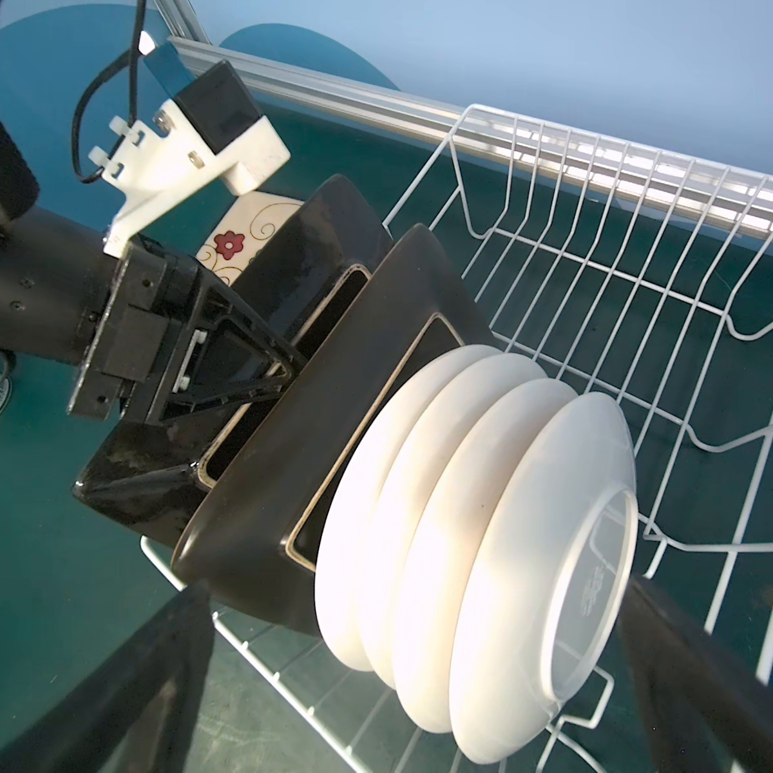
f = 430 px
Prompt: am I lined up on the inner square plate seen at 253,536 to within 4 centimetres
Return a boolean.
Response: false

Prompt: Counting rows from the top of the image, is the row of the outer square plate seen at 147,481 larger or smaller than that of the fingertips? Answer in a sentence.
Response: The row number is smaller for the outer square plate seen at 147,481.

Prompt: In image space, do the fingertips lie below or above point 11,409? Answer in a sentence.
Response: In the shot, the fingertips are below point 11,409.

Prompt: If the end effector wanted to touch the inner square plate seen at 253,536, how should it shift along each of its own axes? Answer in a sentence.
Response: You'd move 6.6 centimetres left, 6.8 centimetres down and 7.7 centimetres forward.

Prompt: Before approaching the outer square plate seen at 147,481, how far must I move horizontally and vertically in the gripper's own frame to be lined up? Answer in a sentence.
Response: You'd move 12.6 centimetres left and 6.2 centimetres down.

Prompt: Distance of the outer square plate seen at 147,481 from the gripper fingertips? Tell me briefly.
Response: 17.5 centimetres away.

